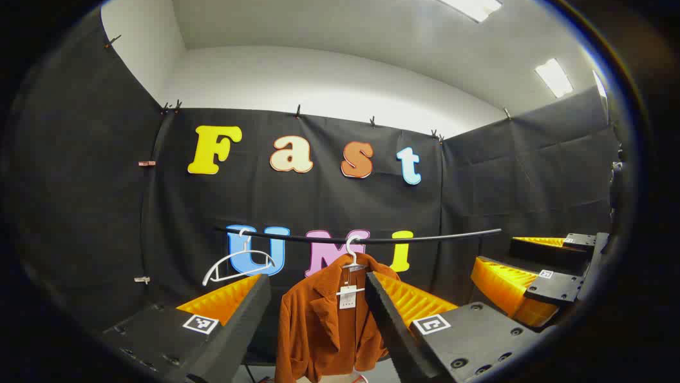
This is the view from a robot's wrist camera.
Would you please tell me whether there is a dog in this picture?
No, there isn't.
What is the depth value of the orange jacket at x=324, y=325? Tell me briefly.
Close to 444 mm.
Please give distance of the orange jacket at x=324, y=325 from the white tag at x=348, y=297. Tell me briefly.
Best guess: 128 mm.
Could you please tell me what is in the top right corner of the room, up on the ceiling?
Those are rectangular ceiling lights.
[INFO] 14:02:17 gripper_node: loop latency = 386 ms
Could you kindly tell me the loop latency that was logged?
386 ms
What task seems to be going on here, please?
Handling clothes on a hanging rail.
